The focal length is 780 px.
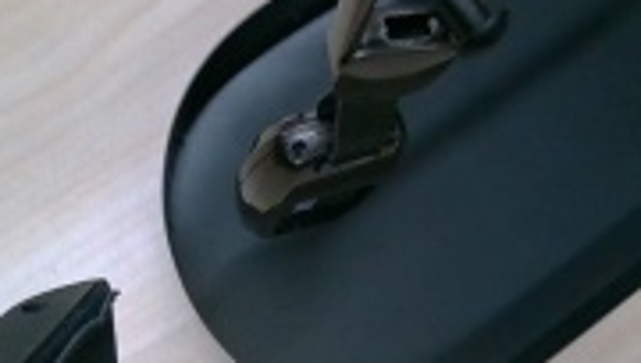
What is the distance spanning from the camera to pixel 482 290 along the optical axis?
0.28m

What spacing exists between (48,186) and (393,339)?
0.13 meters

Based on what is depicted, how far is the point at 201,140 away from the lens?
0.920ft

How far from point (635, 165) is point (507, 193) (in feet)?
0.18

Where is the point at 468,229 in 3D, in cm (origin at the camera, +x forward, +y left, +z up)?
(28.8, -5.5, -1.8)

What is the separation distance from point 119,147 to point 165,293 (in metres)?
0.06

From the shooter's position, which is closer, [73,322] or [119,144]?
[73,322]

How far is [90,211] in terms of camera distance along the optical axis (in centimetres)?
27.2

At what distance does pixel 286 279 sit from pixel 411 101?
0.08 m

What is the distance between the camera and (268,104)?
0.940 feet

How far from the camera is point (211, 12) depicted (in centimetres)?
29.4

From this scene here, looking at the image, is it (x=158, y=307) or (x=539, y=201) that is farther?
(x=539, y=201)

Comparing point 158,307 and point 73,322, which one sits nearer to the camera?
point 73,322

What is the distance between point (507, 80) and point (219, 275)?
133 millimetres

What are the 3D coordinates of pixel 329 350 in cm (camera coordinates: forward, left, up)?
(27.1, -0.3, -6.0)

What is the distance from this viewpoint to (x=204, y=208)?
10.83 inches

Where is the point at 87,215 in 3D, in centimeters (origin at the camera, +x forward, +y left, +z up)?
(27.2, 8.1, -1.2)

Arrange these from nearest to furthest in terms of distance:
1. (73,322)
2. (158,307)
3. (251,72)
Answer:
(73,322) → (158,307) → (251,72)

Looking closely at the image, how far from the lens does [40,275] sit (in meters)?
0.27

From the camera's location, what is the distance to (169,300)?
0.27 m

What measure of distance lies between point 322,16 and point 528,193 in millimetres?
102

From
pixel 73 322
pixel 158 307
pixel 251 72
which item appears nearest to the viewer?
pixel 73 322

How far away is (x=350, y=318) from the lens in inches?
10.80
